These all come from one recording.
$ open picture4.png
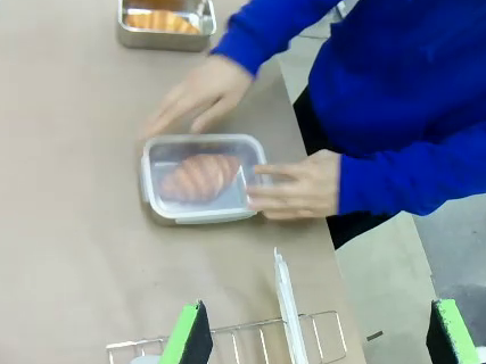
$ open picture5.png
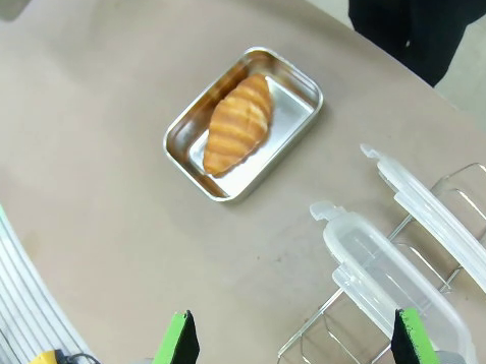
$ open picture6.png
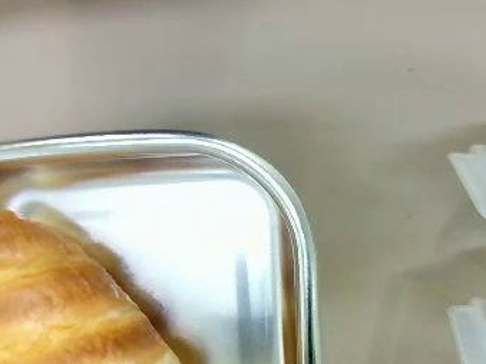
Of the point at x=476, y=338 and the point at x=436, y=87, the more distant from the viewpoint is the point at x=436, y=87.
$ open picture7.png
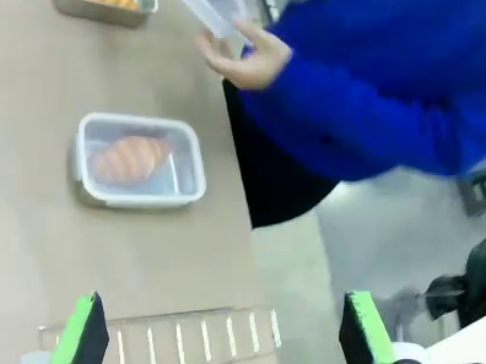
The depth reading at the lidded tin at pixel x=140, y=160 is 25.0 in.
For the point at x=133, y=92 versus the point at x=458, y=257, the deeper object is the point at x=458, y=257.
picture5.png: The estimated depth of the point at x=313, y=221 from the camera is 17.3 in.
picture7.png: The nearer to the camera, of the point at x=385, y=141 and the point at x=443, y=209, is the point at x=385, y=141.
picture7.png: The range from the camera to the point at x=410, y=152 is 23.6 in.
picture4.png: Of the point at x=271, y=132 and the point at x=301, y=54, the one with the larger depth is the point at x=301, y=54.
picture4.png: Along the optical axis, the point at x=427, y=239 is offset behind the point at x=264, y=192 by 54.2 in.
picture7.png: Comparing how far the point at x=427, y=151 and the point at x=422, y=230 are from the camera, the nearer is the point at x=427, y=151.
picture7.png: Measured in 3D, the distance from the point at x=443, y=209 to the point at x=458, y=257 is 14.7 in.
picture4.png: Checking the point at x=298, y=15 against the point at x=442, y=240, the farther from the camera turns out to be the point at x=442, y=240.
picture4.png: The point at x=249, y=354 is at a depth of 22.1 in.
